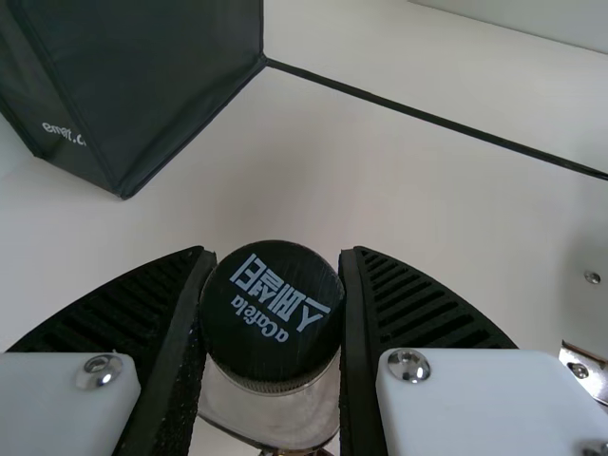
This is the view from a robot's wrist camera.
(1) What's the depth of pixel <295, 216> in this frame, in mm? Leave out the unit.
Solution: 372
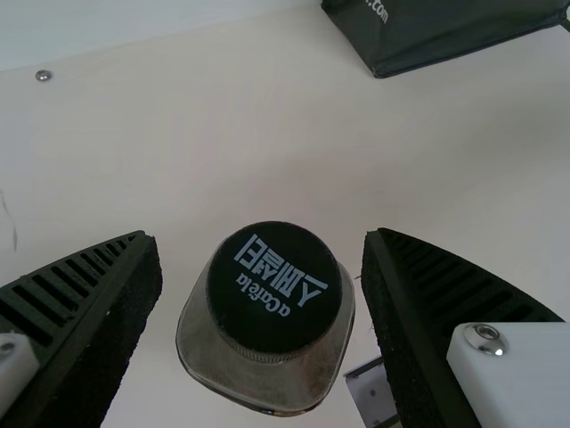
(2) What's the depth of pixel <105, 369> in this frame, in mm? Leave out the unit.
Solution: 80
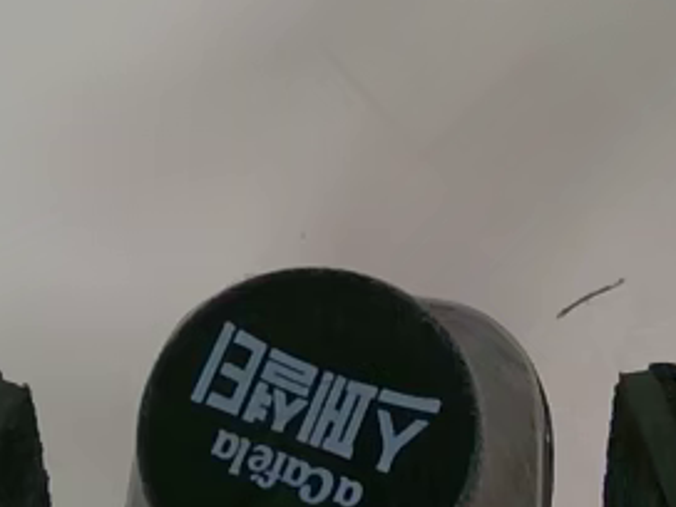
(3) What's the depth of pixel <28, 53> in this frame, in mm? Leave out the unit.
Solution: 318
